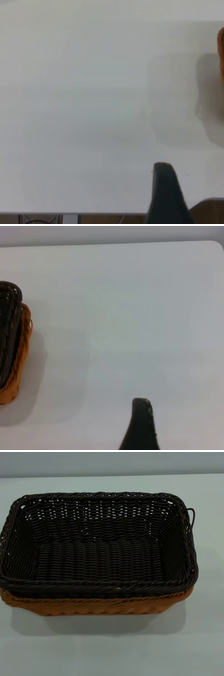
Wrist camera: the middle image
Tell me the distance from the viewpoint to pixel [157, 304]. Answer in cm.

63 centimetres

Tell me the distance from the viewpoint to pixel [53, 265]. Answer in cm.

70 centimetres

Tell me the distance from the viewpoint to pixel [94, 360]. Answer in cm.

55 centimetres

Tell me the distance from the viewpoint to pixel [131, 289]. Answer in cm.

65 centimetres

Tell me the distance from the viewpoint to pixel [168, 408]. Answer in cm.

49 centimetres

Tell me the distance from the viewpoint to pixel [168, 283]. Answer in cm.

66 centimetres

